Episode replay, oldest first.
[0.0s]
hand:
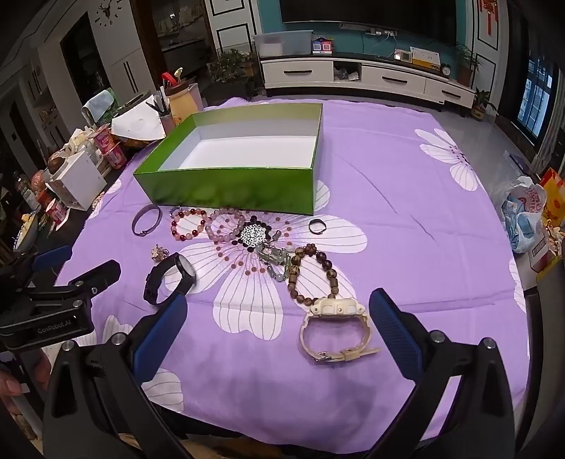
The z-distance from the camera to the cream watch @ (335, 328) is 191 millimetres.
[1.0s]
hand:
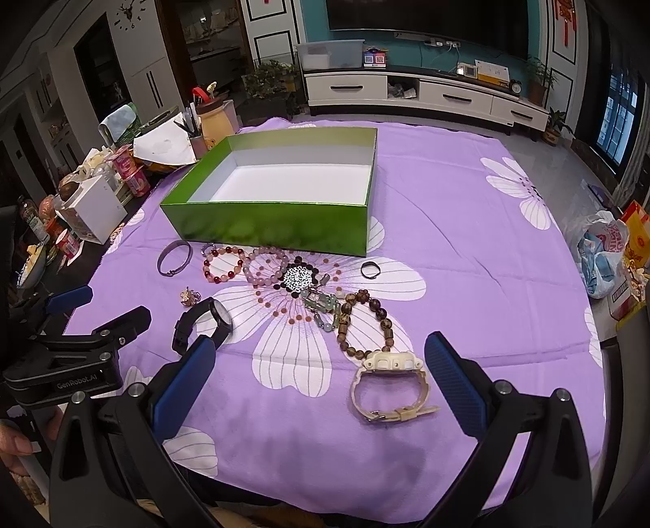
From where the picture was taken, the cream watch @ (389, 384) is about 196 millimetres away.
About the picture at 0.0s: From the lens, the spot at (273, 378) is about 169 millimetres away.
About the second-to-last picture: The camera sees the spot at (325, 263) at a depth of 229 millimetres.
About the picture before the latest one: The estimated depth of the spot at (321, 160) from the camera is 348 millimetres.
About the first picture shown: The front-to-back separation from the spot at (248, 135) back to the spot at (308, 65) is 995 millimetres.
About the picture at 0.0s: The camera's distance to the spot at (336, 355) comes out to 164 millimetres.
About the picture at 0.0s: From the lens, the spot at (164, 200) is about 319 millimetres away.
